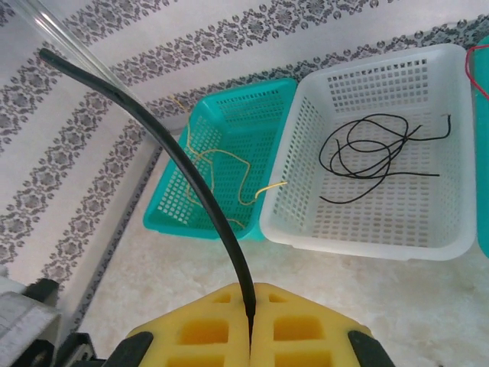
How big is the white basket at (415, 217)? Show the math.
Physical size ≈ 26.6 cm
Opposite edges: (278, 152), (474, 152)
Size in pixels = 474 - 278 = 196 px
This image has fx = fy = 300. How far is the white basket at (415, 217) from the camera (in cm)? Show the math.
Depth = focal length · physical size / size in pixels = 300 · 26.6 / 196 = 40.7 cm
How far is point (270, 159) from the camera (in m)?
0.510
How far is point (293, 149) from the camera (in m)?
0.525
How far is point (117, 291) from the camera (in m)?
0.678
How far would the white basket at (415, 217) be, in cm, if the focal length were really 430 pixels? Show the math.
Depth = focal length · physical size / size in pixels = 430 · 26.6 / 196 = 58.4 cm
